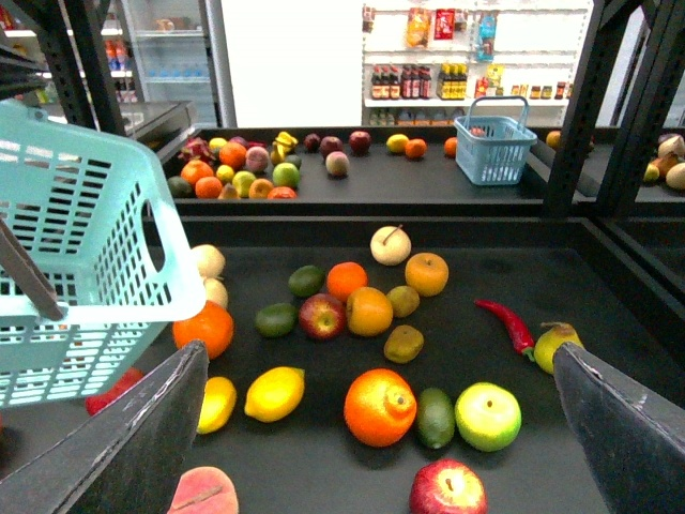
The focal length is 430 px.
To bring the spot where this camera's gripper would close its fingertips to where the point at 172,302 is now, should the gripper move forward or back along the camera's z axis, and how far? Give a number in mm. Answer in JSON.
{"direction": "forward", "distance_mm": 312}

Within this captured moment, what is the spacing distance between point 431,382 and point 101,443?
63.2 centimetres

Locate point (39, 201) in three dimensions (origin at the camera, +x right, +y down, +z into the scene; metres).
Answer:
(-0.364, -0.073, 0.508)

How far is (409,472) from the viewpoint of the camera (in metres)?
0.528

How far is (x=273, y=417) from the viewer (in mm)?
572

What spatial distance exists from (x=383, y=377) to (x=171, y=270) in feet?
0.956

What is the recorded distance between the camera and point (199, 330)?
0.652 m

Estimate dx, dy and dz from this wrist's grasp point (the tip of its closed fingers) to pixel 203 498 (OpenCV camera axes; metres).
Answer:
(-0.154, 0.227, 0.345)

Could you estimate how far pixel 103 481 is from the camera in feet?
0.209

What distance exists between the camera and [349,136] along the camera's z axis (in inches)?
68.24

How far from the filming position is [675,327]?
2.292ft

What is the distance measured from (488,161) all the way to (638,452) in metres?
1.353

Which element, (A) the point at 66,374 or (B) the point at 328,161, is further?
(B) the point at 328,161

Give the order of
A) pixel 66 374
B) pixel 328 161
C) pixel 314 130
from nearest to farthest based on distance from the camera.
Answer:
pixel 66 374 < pixel 328 161 < pixel 314 130

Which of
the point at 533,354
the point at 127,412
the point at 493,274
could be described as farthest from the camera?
the point at 493,274

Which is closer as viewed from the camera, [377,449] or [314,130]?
[377,449]

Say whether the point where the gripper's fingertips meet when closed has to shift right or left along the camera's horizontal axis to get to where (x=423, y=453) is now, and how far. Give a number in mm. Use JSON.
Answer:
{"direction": "right", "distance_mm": 98}

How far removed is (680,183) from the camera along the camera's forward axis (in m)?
1.344

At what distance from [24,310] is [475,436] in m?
0.498

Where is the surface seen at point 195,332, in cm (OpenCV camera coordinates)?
(-22.5, 10.7, 65.1)

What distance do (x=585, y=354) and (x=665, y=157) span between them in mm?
1800

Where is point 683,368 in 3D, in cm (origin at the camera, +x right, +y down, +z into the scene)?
(54.5, 17.0, 67.4)

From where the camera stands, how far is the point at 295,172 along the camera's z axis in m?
1.316

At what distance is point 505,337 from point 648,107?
602mm

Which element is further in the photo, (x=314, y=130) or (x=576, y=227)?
(x=314, y=130)

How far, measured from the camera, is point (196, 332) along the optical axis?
25.64 inches

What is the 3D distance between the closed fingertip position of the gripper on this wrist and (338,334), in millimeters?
640
